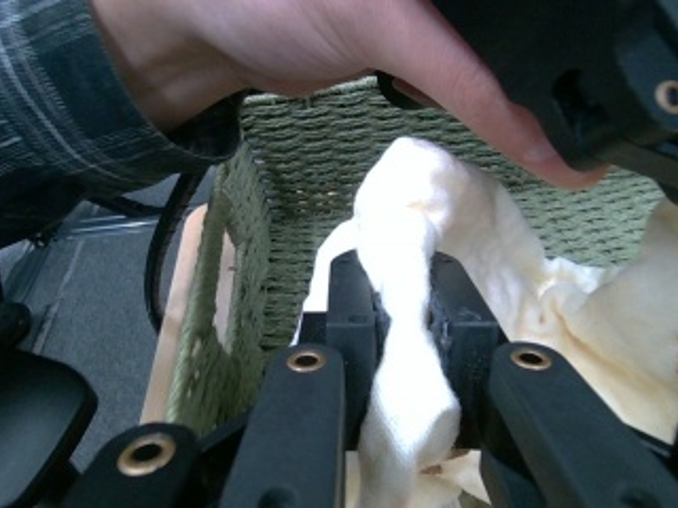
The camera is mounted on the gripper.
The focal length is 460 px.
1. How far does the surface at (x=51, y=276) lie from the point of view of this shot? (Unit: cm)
Depth: 128.2cm.
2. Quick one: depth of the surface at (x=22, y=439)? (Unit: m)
It's roughly 0.270m from the lens.
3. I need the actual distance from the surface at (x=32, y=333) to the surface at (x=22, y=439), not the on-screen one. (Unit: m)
Looks like 1.082m.
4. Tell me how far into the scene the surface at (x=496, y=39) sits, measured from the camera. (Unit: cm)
It's 9.1cm away.
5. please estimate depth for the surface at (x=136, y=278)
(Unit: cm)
Looks like 124.0cm.
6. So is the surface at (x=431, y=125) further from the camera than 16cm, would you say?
Yes.
